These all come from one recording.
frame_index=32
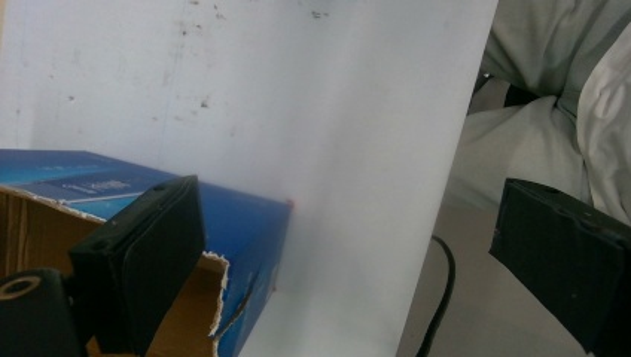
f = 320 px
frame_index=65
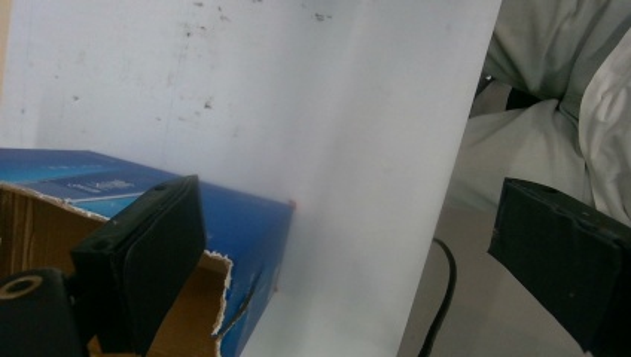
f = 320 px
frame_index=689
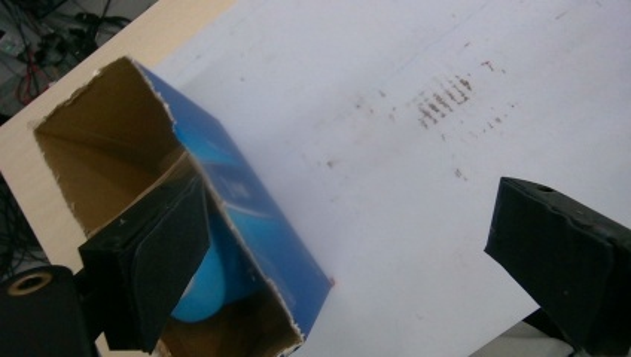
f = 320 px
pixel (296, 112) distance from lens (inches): 15.3
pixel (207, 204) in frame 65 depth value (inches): 10.5
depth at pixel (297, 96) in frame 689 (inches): 15.4
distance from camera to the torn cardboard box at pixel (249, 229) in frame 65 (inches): 9.2
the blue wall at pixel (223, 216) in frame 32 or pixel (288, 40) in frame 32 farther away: pixel (288, 40) in frame 32
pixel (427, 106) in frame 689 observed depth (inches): 14.6
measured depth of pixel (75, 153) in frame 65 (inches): 12.6
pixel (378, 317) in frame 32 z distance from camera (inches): 13.2
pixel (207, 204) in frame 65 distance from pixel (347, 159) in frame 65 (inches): 5.5
